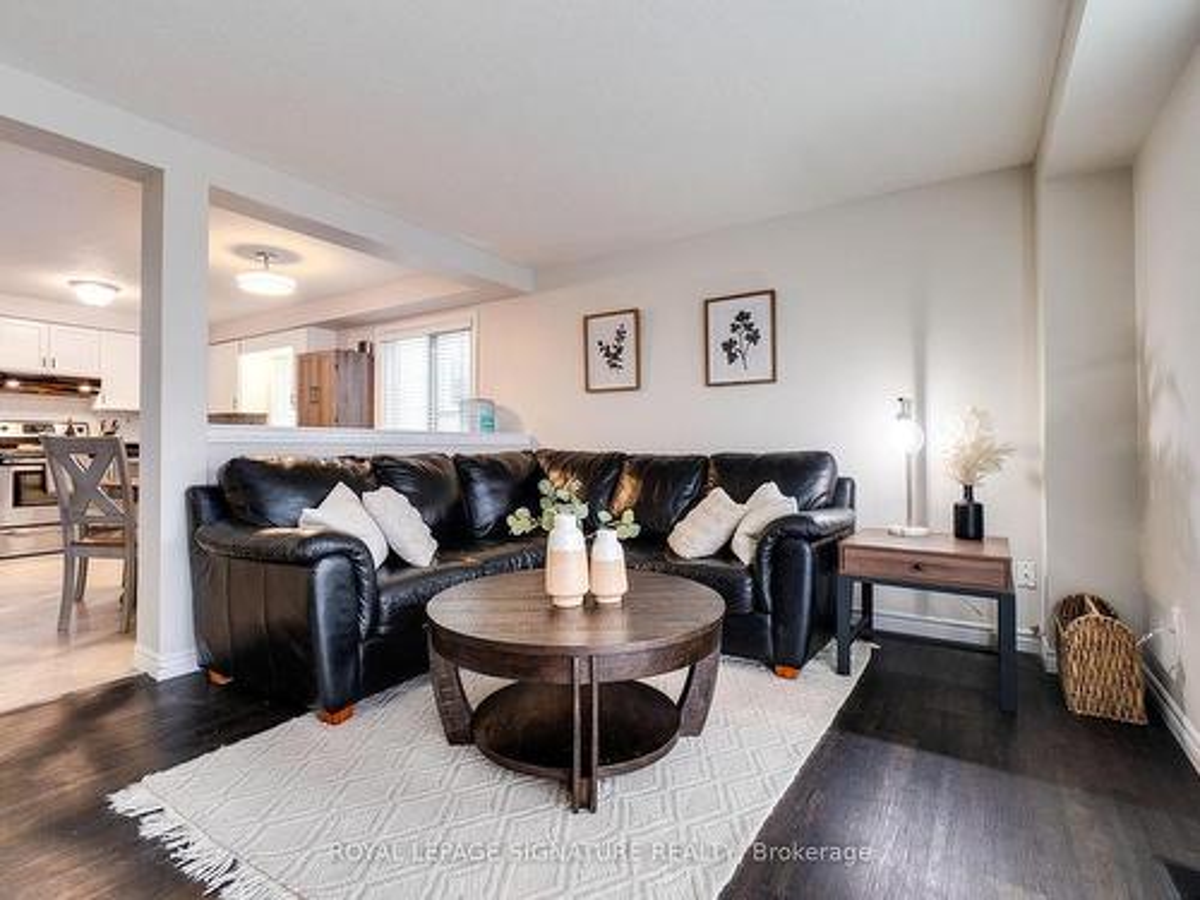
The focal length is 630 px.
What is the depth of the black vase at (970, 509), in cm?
277.7
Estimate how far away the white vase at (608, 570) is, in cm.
199.6
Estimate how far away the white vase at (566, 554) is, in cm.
195.1
